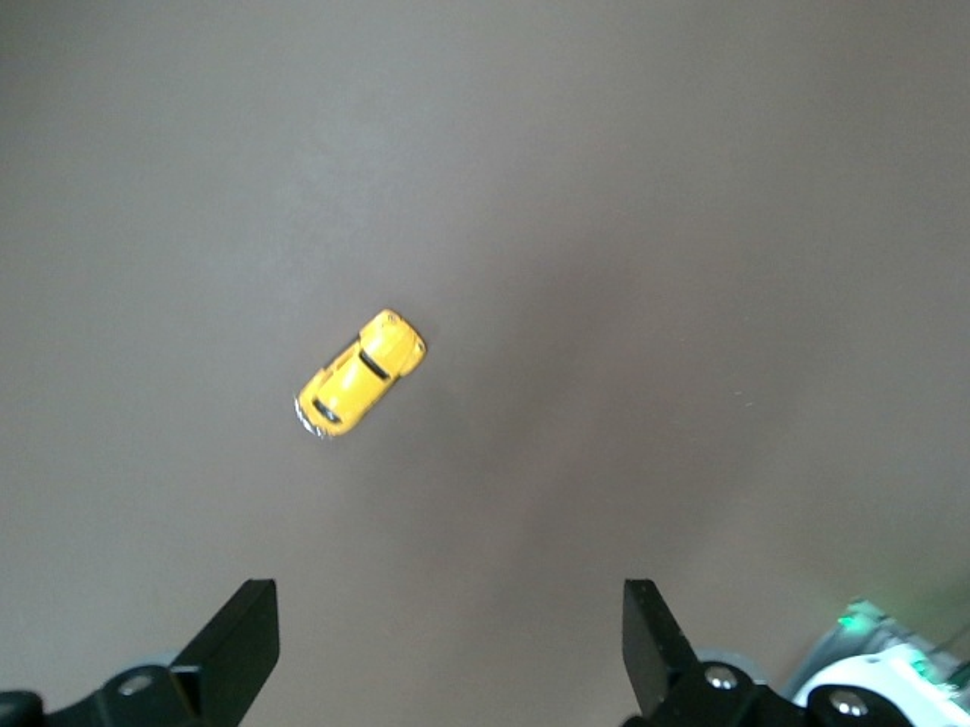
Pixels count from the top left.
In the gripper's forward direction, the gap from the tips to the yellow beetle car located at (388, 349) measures 277 millimeters.
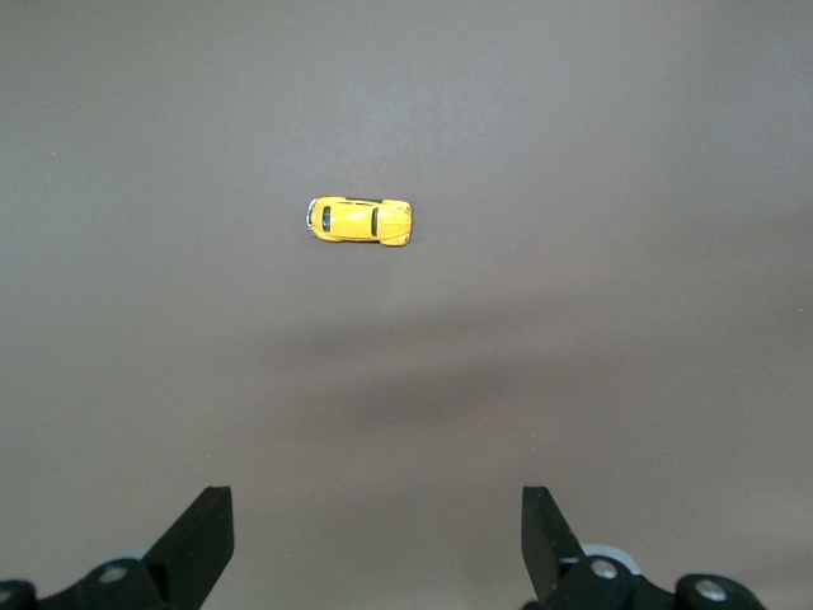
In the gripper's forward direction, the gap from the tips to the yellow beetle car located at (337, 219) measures 348 millimeters.
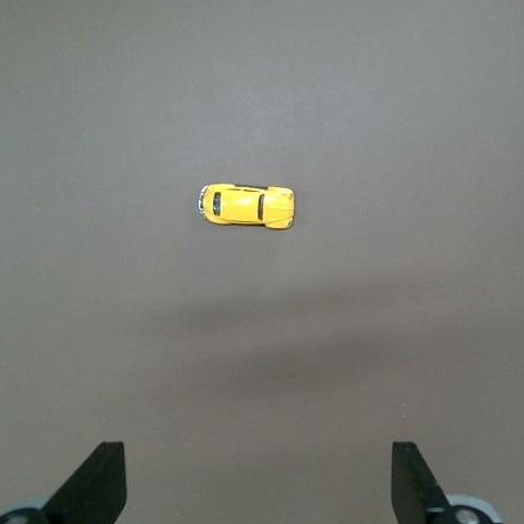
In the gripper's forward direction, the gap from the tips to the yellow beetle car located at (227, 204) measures 352 millimeters.
